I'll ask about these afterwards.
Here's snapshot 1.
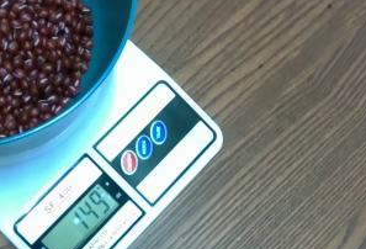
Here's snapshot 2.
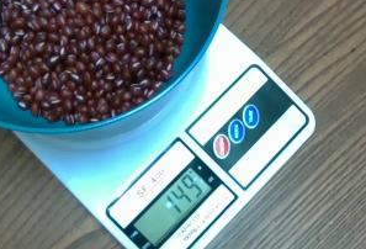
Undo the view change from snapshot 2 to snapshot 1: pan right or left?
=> Left.
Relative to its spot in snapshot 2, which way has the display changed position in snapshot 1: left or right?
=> Left.
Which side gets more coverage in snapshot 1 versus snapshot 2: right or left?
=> Right.
